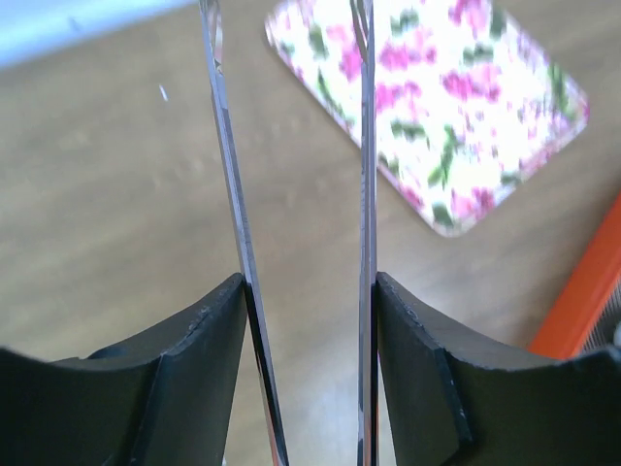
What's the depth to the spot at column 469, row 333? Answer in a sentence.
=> The spot at column 469, row 333 is at a depth of 0.087 metres.
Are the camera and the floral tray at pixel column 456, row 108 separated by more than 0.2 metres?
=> Yes
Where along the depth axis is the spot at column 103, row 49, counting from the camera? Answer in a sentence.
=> The distance from the camera to the spot at column 103, row 49 is 0.404 metres.
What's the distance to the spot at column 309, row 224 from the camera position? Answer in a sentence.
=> The camera is separated from the spot at column 309, row 224 by 0.380 metres.
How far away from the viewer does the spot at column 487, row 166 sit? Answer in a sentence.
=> In camera coordinates, the spot at column 487, row 166 has a depth of 0.388 metres.
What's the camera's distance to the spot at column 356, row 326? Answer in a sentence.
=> In camera coordinates, the spot at column 356, row 326 has a depth of 0.367 metres.
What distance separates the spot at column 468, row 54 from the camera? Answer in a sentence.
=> The spot at column 468, row 54 lies at roughly 0.404 metres from the camera.
